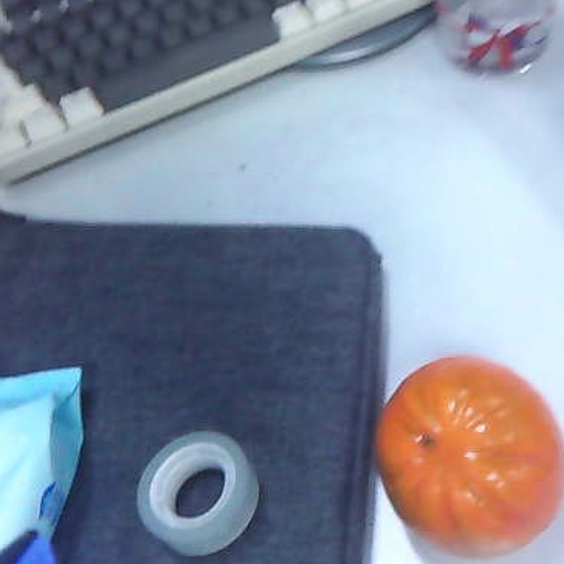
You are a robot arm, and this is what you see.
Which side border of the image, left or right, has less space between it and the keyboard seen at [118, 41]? left
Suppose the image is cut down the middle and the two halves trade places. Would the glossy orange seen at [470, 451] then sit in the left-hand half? yes
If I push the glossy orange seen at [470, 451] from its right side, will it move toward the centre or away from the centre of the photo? toward the centre
